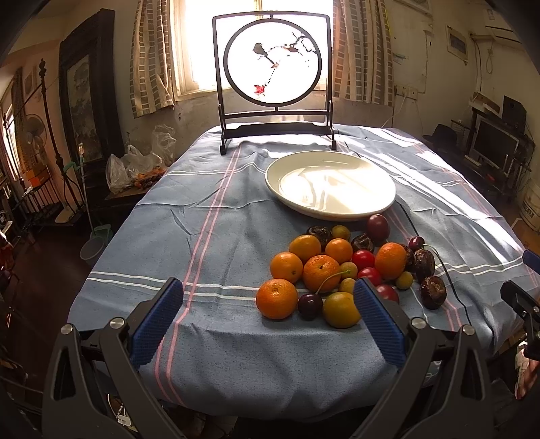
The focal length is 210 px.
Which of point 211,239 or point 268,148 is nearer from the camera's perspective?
point 211,239

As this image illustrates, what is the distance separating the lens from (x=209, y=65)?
1083 mm

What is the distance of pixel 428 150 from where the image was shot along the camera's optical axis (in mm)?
588

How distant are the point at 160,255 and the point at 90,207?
161.9cm

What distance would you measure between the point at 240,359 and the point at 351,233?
236 millimetres

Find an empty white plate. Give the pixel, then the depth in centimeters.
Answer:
(330, 184), 40.4 centimeters

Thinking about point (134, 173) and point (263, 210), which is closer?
point (263, 210)

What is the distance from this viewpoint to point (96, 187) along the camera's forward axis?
1190 mm

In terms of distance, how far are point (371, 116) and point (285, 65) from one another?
922 millimetres

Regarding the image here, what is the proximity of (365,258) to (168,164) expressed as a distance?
128.0 cm

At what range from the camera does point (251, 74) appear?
0.503 metres

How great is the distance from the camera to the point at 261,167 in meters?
0.490

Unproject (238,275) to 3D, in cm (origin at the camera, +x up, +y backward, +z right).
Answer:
(-6.7, -25.4, -3.7)

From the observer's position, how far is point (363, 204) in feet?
1.132

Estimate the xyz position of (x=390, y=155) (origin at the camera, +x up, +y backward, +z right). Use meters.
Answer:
(0.214, -0.564, 0.399)

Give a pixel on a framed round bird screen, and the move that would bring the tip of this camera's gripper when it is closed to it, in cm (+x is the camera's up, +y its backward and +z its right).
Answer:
(273, 78), offset (46.9, -38.9, 1.6)

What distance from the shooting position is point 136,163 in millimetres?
1068

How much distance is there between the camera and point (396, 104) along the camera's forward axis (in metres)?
1.066

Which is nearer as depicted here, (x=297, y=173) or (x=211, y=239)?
(x=211, y=239)
